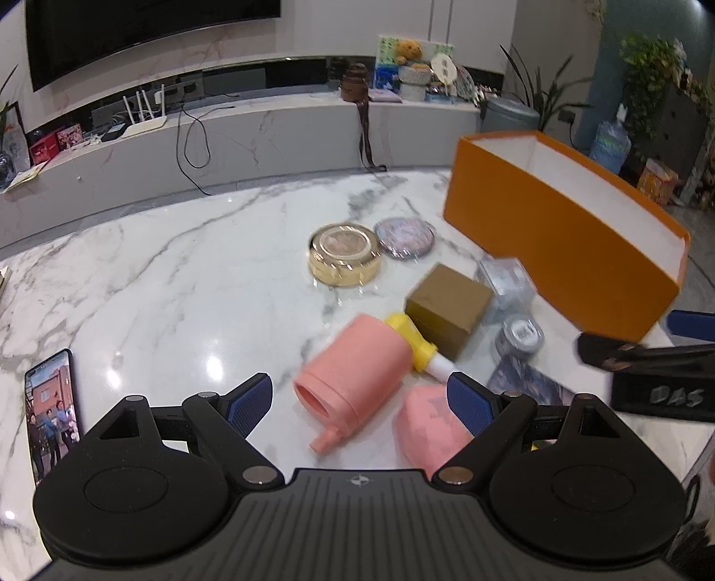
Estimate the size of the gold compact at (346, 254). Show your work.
True span ≈ 6.9 cm
Opposite edges: (309, 254), (379, 254)
Apparent span = 379 - 309 = 70 px
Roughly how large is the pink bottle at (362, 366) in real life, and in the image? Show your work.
True span ≈ 8.2 cm
Opposite edges: (313, 414), (398, 333)
Apparent span = sqrt((398 - 313)^2 + (414 - 333)^2) = 117 px
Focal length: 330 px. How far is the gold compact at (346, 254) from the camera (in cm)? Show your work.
Distance = focal length * true span / apparent span = 330 * 6.9 / 70 = 32.5 cm
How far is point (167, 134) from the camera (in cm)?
103.6
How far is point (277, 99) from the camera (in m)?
1.24
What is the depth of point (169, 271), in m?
0.33
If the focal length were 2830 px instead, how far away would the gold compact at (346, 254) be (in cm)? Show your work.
Distance = focal length * true span / apparent span = 2830 * 6.9 / 70 = 279.0 cm
